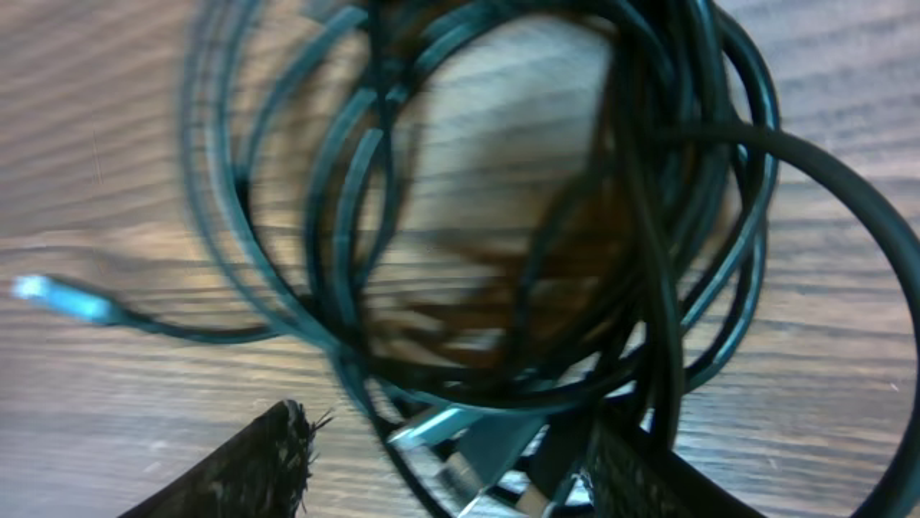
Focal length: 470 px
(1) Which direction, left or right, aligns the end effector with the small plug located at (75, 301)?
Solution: left
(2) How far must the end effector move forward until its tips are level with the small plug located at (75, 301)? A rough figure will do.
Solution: approx. 8 centimetres
